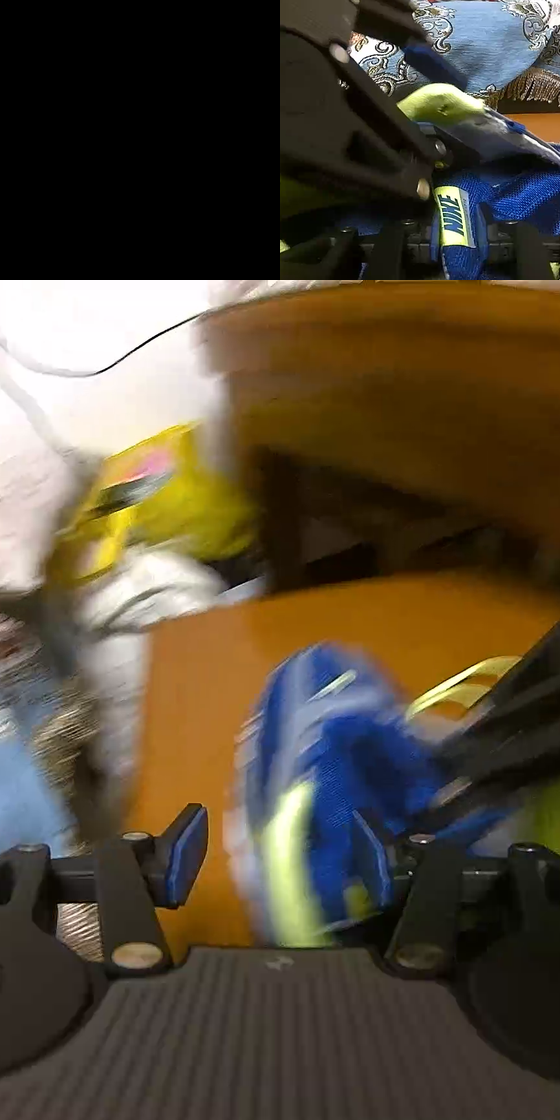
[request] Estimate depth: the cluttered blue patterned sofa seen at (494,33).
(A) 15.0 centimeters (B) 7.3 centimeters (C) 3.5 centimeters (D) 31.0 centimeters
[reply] (D)
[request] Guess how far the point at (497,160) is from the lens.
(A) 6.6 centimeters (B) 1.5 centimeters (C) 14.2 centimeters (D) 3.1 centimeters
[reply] (C)
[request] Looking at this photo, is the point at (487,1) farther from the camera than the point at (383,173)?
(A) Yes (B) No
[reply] (A)
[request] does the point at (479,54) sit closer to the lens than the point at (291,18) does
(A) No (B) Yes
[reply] (A)
